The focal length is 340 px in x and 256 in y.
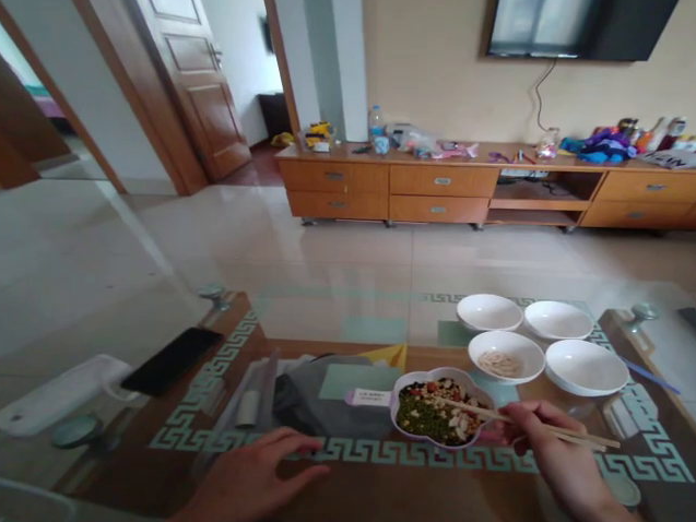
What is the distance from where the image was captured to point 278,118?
167.47 inches

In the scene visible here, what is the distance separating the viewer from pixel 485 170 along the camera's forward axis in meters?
1.655

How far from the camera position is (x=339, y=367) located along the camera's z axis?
1.876ft

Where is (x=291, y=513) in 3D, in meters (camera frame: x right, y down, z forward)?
(-0.067, 0.396, 0.379)

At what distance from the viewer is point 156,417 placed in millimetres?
610

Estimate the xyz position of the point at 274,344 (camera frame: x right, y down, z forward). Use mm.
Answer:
(-217, 345, 1069)

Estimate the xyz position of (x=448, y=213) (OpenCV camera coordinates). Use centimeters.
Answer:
(55.2, -33.6, 182.1)

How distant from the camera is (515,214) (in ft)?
5.951

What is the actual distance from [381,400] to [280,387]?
393mm

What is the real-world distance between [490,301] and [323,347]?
603 millimetres

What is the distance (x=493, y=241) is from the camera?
1.883m

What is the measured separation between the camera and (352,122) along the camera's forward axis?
1.913m

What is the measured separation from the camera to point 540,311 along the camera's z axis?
1.881ft

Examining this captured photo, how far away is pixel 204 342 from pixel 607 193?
1938 mm

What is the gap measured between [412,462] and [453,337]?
0.285 metres

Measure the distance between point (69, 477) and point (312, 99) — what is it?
2.049 m

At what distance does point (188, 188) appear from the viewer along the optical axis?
279.3 cm
